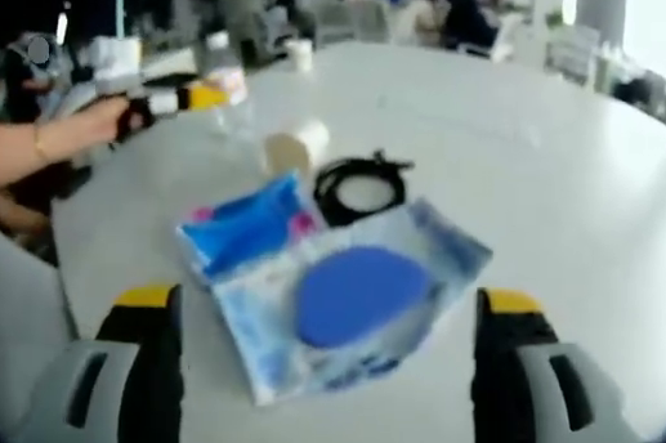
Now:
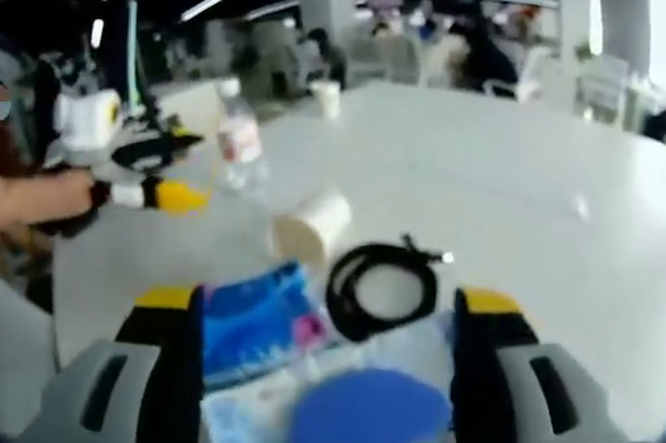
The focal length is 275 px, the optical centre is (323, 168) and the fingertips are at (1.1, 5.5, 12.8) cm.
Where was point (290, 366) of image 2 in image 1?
[290, 252]
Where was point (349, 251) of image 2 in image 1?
[330, 164]
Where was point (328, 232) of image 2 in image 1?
[313, 146]
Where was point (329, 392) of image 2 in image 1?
[326, 270]
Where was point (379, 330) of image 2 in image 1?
[361, 218]
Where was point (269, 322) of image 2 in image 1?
[267, 222]
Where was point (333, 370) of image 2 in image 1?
[327, 251]
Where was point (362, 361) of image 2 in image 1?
[350, 241]
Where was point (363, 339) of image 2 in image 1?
[349, 225]
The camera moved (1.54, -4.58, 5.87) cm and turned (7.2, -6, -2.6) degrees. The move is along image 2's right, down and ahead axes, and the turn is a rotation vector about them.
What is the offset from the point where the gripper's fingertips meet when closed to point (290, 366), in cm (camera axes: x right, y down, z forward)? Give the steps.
Match in image 1: (290, 252)
Lens distortion: too large to triangulate
Estimated depth ≈ 15.9 cm
Right of the camera ≈ -2.4 cm
Down from the camera ≈ 14.3 cm
Offset = (right, down, depth) - fingertips = (-2.4, 14.3, 15.9) - (1.1, 5.5, 12.8) = (-3.5, 8.8, 3.1) cm
Between the fingers? no
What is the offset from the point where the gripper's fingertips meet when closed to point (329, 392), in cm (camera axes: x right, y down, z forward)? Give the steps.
Match in image 1: (326, 270)
Lens distortion: too large to triangulate
Estimated depth ≈ 14.1 cm
Right of the camera ≈ 0.4 cm
Down from the camera ≈ 15.3 cm
Offset = (right, down, depth) - fingertips = (0.4, 15.3, 14.1) - (1.1, 5.5, 12.8) = (-0.7, 9.8, 1.3) cm
Between the fingers? no
